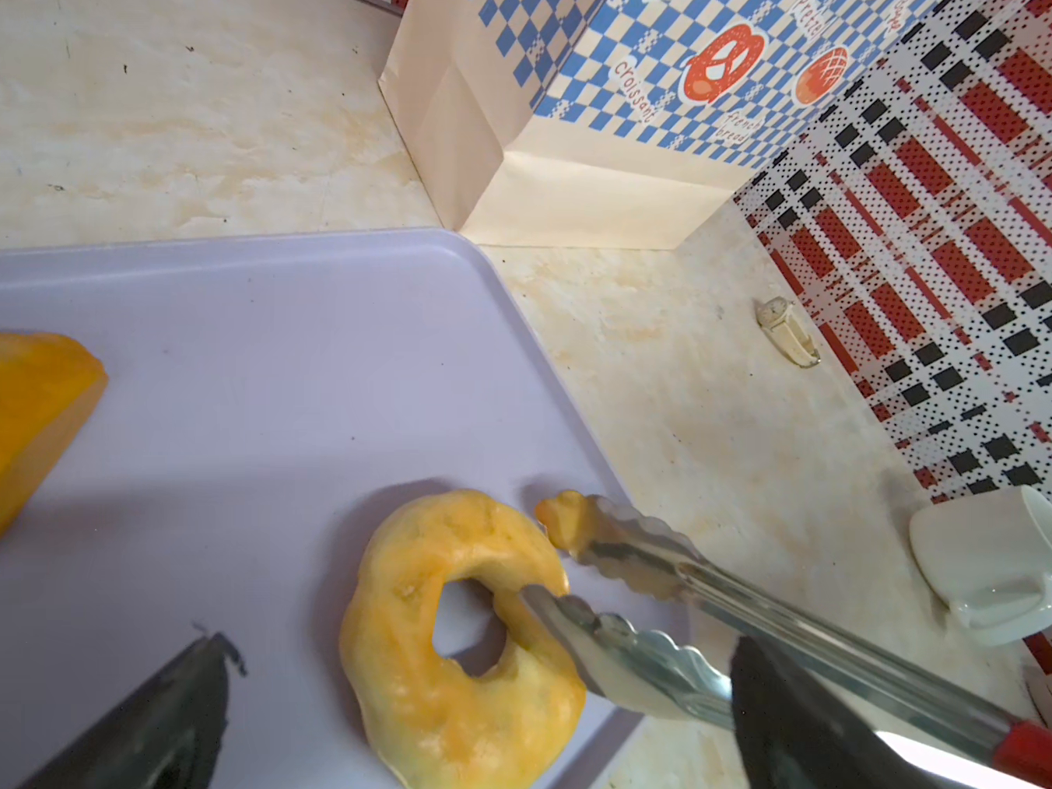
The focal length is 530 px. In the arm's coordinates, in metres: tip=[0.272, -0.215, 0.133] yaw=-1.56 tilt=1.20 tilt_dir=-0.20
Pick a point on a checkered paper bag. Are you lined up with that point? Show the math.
Checkered paper bag: at (622, 51)
Spot straight below the gripper: (301, 746)
Gap right in the image ≈ 0.072 m
Gap up in the image ≈ 0.270 m
Image right, in the arm's axes = (cos(yaw), sin(yaw)) = (cos(-1.56), sin(-1.56)) = (0.011, -1.000)
Image up, in the arm's axes = (-sin(yaw), cos(yaw)) = (1.000, 0.011)
Move = gap right · image right + gap up · image up = 0.072 · (0.011, -1.000) + 0.270 · (1.000, 0.011) = (0.271, -0.069) m
Target = tip + move = (0.272, -0.215) + (0.271, -0.069) = (0.543, -0.284) m
Distance to move = √(0.271² + (-0.069)²) = 0.280 m
Lined up (within 0.02 m)? 0.280 ≥ 0.02, so no
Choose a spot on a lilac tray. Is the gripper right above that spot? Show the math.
Lilac tray: at (331, 372)
Spot straight below the gripper: (301, 746)
Gap right in the image ≈ -0.015 m (measured in the arm's xy plane; from this camera angle, the point appears right of the landing spot)
Gap up in the image ≈ 0.140 m
Image right, in the arm's axes = (cos(yaw), sin(yaw)) = (cos(-1.56), sin(-1.56)) = (0.011, -1.000)
Image up, in the arm's axes = (-sin(yaw), cos(yaw)) = (1.000, 0.011)
Move = gap right · image right + gap up · image up = -0.015 · (0.011, -1.000) + 0.140 · (1.000, 0.011) = (0.140, 0.017) m
Target = tip + move = (0.272, -0.215) + (0.140, 0.017) = (0.412, -0.198) m
Distance to move = √(0.140² + 0.017²) = 0.141 m
Lined up (within 0.02 m)? 0.141 ≥ 0.02, so no
